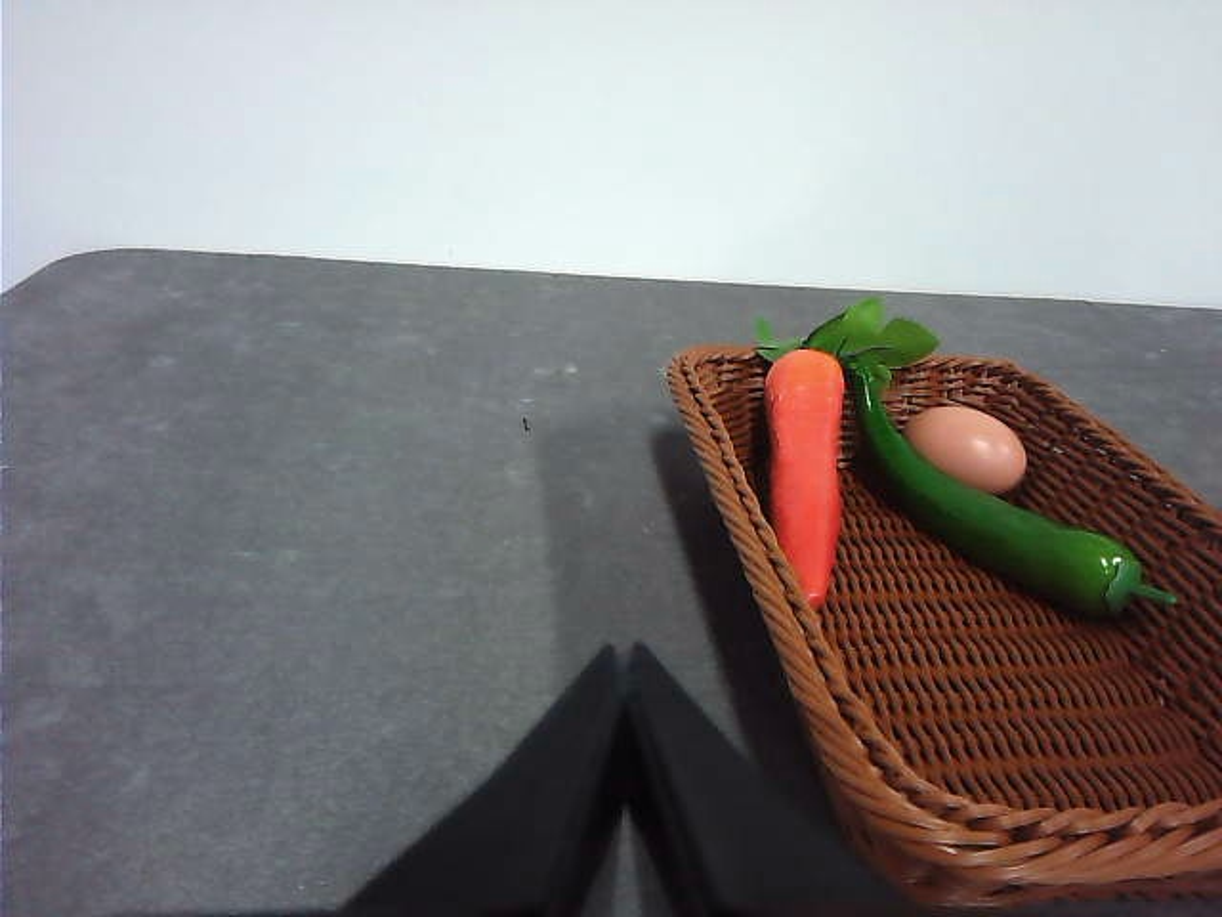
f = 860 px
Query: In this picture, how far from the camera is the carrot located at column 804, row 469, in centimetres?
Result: 36.7 centimetres or so.
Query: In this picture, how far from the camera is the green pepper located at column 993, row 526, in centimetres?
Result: 36.8 centimetres or so.
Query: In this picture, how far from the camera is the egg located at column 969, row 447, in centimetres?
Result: 41.1 centimetres or so.
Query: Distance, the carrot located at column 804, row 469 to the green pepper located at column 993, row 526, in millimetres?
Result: Roughly 83 millimetres in a straight line.
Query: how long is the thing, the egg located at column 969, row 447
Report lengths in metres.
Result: 0.056 metres or so.
